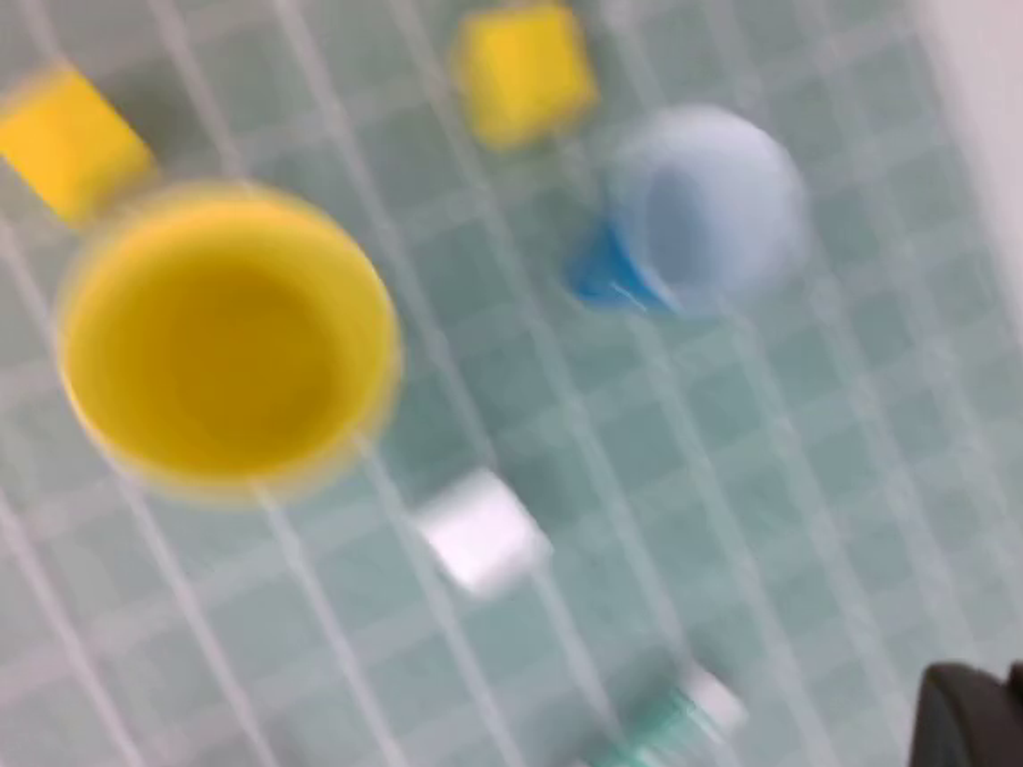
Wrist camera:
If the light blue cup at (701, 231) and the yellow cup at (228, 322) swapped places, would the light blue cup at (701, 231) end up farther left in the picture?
Yes
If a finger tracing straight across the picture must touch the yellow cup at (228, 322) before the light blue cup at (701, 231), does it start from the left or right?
Left
